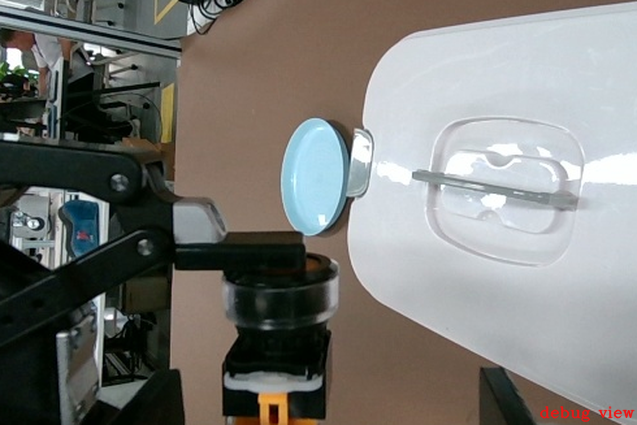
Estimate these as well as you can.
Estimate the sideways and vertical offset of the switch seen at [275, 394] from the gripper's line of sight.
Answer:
Left 24mm, then down 24mm.
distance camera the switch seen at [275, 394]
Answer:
201mm.
